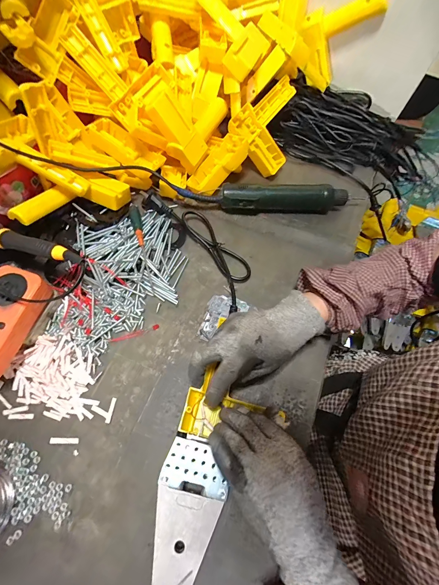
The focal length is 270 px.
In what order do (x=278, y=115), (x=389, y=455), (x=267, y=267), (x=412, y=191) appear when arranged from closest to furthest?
(x=389, y=455) < (x=267, y=267) < (x=278, y=115) < (x=412, y=191)

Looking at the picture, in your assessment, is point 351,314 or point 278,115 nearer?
point 351,314

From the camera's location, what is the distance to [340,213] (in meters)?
0.48

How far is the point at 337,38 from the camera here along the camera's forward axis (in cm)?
49.6

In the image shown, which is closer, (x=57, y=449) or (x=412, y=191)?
(x=57, y=449)

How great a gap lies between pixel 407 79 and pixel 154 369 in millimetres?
992

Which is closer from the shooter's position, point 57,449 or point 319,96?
point 57,449

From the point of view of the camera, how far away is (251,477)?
0.24 meters

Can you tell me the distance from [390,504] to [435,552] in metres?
0.04

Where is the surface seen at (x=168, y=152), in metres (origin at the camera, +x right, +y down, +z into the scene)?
(-0.084, -0.233, 0.459)

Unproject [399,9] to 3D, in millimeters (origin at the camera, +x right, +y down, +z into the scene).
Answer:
(281, -444, 431)

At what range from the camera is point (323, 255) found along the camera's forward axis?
43.2cm

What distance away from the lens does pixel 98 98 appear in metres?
0.43

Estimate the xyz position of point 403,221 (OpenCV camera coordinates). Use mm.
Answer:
(580, -223, 865)

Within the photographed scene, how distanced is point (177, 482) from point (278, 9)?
2.458ft

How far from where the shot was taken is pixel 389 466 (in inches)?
10.11

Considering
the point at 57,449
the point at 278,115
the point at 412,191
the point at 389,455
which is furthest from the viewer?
the point at 412,191

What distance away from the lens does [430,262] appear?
0.34m

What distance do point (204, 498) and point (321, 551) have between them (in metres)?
0.11

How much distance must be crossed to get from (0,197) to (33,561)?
431 millimetres

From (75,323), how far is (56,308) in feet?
0.11

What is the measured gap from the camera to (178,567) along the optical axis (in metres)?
0.25

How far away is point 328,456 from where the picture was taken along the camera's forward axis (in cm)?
42.0
